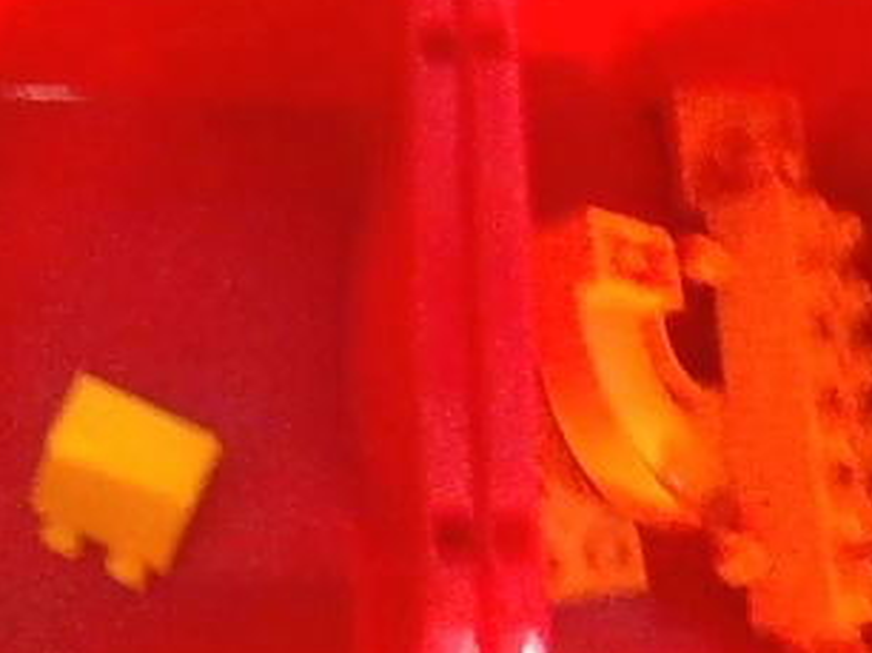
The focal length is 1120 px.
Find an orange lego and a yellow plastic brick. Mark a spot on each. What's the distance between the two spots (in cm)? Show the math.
Orange lego: pixel (813, 543), depth ≈ 22.8 cm
Yellow plastic brick: pixel (123, 471), depth ≈ 22.5 cm
Difference in the image plane ≈ 14.1 cm
Depth difference = 22.8 - 22.5 = 0.3 cm
Total distance = √(difference in the image plane² + depth difference²) = √(14.1² + 0.3²) = 14.1 cm
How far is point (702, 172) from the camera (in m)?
0.269
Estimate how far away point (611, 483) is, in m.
0.234
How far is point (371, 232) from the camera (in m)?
0.238
